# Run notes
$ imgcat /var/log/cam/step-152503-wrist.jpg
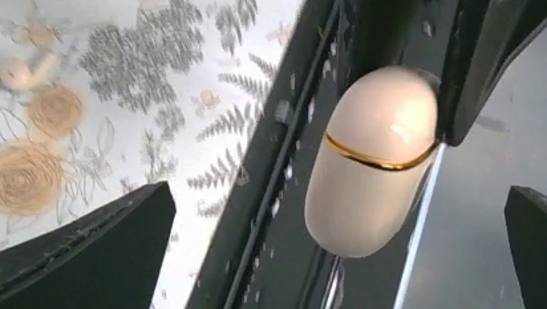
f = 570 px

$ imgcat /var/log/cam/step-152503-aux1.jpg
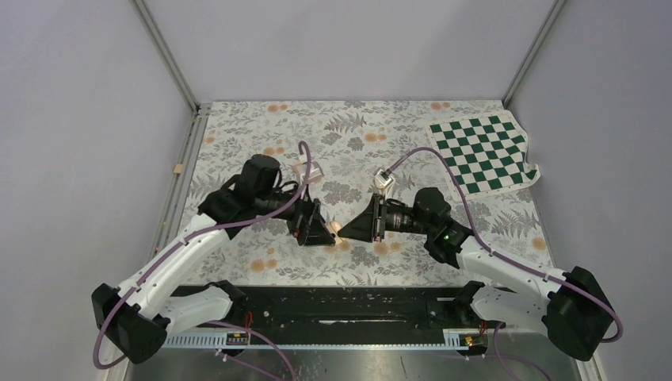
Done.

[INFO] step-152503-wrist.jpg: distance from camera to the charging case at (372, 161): 0.122 meters.
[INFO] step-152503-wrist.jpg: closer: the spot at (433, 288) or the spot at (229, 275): The spot at (229, 275).
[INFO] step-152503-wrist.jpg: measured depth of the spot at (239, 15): 0.391 meters.
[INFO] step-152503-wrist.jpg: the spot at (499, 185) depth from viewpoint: 0.492 meters.
